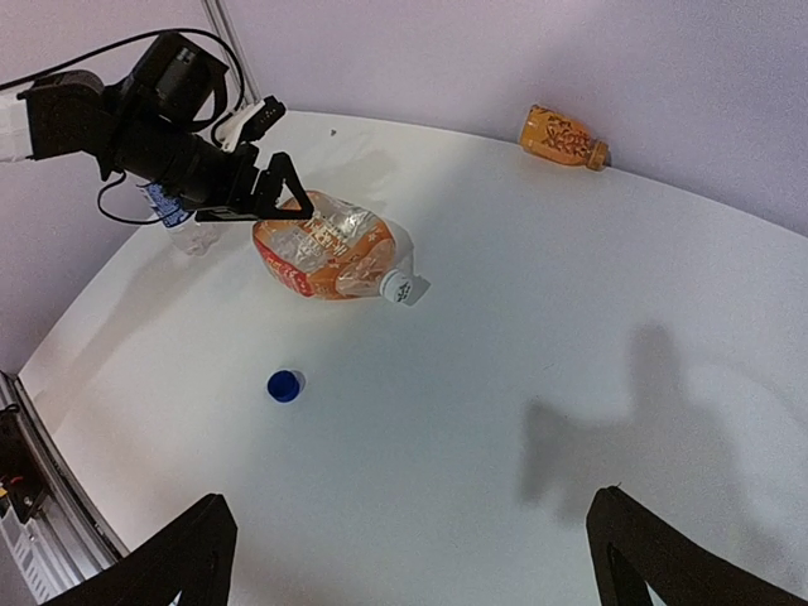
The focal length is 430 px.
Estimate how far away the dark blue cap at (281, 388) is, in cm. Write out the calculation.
Physical size ≈ 3.1 cm
Edges: (273, 397), (295, 375)
Apparent size = √((295 - 273)² + (397 - 375)²) = 31 px
Depth = focal length × physical size / apparent size = 430 × 3.1 / 31 = 43.0 cm
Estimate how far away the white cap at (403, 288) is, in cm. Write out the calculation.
Physical size ≈ 2.9 cm
Edges: (398, 302), (409, 274)
Apparent size = √((409 - 398)² + (302 - 274)²) = 30 px
Depth = focal length × physical size / apparent size = 430 × 2.9 / 30 = 41.6 cm
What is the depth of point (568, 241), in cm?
46.3
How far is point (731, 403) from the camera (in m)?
0.317
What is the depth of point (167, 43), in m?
0.260
